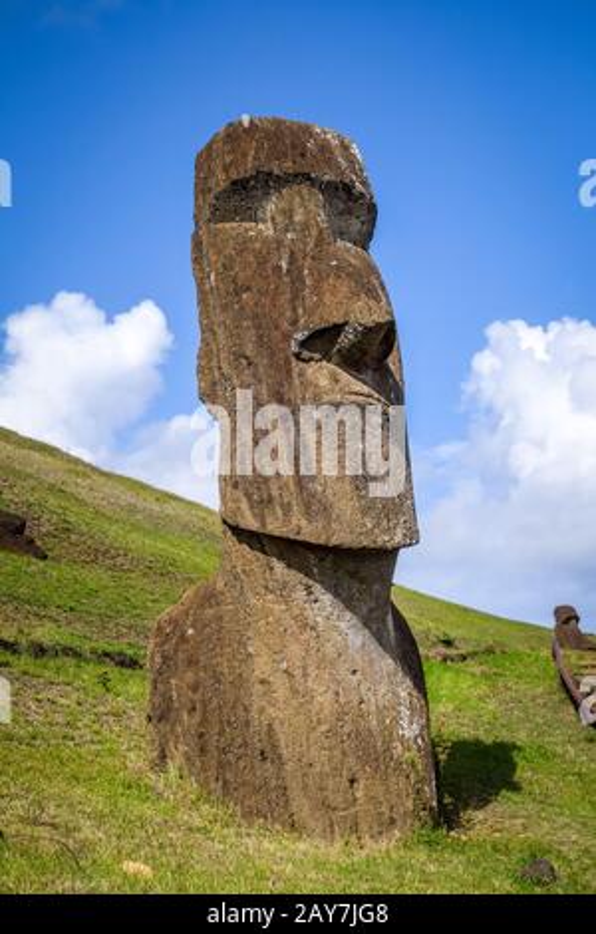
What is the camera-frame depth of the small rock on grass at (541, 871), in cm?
919.5
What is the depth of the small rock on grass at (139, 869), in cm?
825.8
